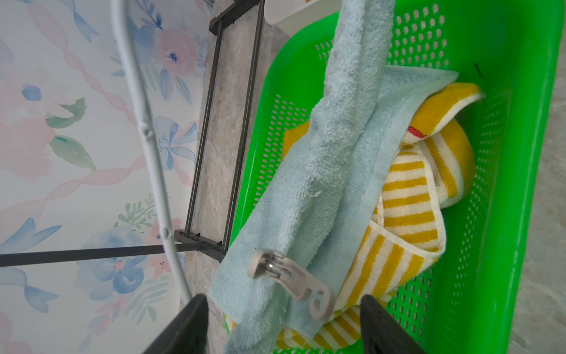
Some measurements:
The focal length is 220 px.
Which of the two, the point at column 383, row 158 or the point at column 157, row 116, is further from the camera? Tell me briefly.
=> The point at column 157, row 116 is farther.
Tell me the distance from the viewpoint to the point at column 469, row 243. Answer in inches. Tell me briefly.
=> Roughly 6.5 inches from the viewpoint.
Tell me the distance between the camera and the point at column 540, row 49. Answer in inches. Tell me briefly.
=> Estimated at 4.9 inches.
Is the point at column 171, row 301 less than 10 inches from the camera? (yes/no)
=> no
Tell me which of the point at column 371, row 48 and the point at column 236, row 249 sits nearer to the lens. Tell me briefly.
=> The point at column 371, row 48 is closer.
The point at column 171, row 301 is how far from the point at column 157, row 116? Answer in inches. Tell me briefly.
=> They're about 18.7 inches apart.
